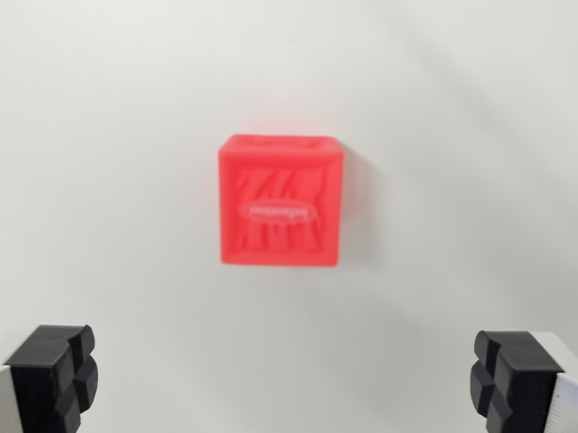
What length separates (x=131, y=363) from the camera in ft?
0.936

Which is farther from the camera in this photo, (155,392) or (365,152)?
(155,392)

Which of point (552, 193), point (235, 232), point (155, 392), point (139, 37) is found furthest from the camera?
point (155, 392)

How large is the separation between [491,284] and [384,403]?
98 millimetres

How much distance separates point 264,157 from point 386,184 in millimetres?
82

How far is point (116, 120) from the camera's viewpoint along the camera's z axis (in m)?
0.245

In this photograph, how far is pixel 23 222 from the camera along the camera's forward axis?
0.854ft

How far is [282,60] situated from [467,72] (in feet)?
0.304

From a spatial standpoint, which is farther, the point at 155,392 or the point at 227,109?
the point at 155,392

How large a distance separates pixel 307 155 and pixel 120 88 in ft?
0.348

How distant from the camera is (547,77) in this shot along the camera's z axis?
0.240 metres

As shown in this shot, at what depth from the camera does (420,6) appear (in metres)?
0.230

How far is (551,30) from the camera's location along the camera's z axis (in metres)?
0.233

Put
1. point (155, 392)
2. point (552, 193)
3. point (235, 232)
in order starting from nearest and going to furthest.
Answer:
point (235, 232) < point (552, 193) < point (155, 392)

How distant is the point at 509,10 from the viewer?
0.757 ft

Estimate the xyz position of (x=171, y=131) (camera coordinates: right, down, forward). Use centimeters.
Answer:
(-6.1, -4.4, 24.7)

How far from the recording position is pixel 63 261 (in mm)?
267

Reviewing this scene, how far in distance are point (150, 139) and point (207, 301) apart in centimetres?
9.6

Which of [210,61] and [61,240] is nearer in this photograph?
[210,61]

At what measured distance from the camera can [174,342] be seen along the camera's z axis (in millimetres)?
282

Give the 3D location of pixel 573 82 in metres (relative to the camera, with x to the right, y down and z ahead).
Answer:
(0.143, -0.068, 0.241)

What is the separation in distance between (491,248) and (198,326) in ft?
0.566

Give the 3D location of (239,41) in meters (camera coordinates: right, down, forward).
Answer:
(-0.024, -0.086, 0.235)
